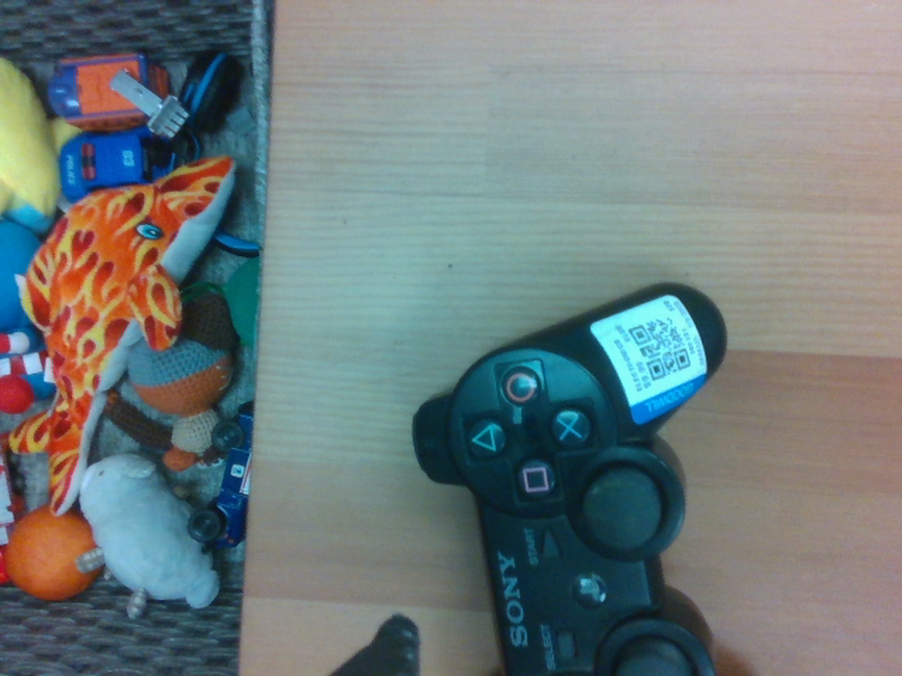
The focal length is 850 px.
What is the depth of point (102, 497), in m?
0.664
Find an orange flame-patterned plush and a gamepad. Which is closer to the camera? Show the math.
Orange flame-patterned plush: at (99, 289), depth: about 63.3 cm
Gamepad: at (550, 426), depth: about 21.4 cm
Comparison: 21.4 < 63.3
Closer to the camera: gamepad
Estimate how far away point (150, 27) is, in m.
0.651
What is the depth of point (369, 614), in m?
0.264
